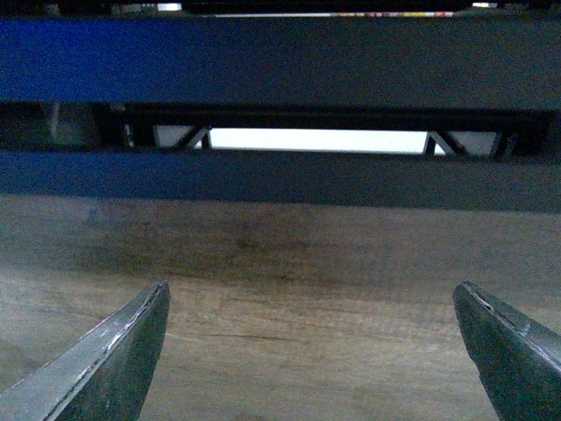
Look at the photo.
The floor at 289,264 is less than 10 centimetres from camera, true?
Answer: no
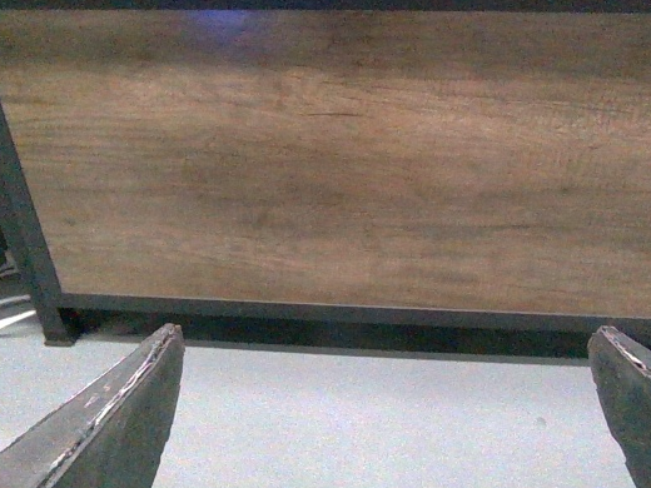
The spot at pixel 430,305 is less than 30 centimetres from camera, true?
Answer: no
